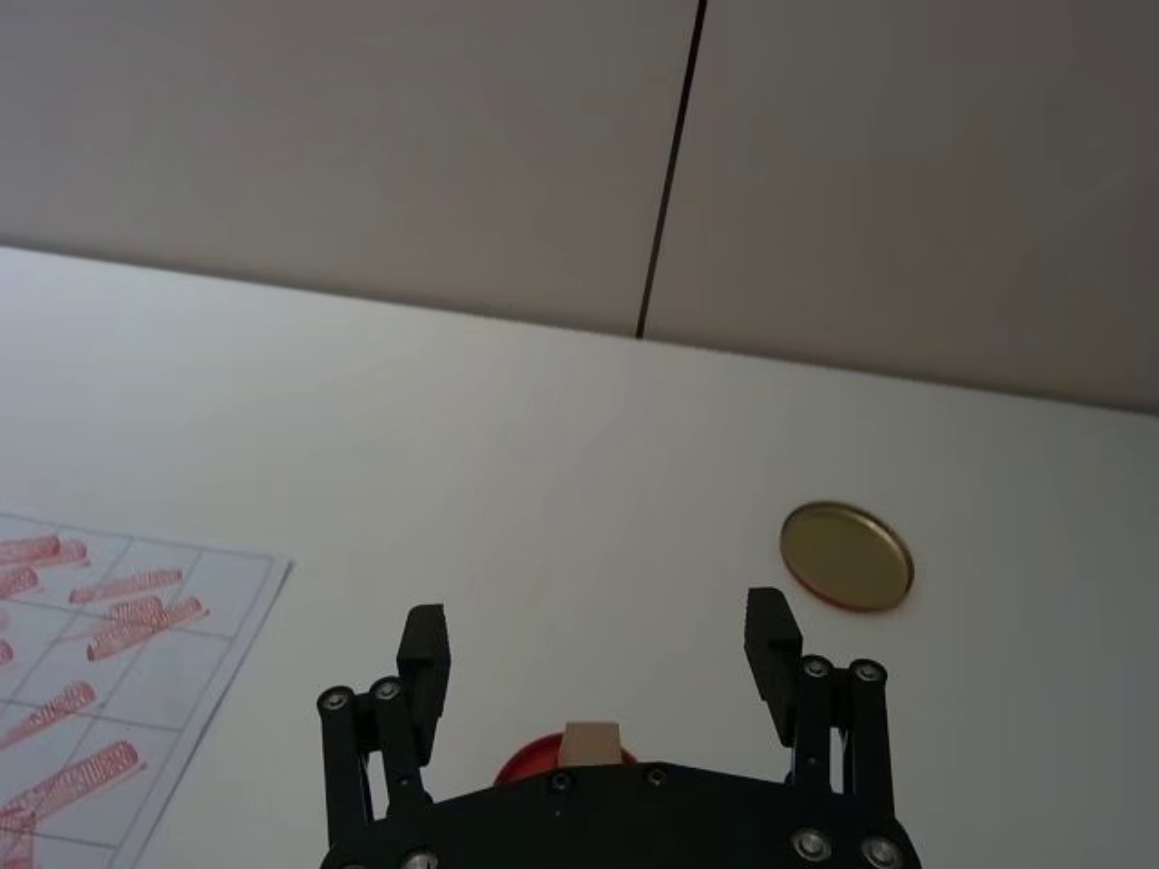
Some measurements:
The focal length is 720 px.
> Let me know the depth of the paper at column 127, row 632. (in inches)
11.1 in
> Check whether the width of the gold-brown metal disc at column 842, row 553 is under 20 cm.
yes
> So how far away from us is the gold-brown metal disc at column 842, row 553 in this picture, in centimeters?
33.4 cm
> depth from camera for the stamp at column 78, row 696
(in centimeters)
26.6 cm
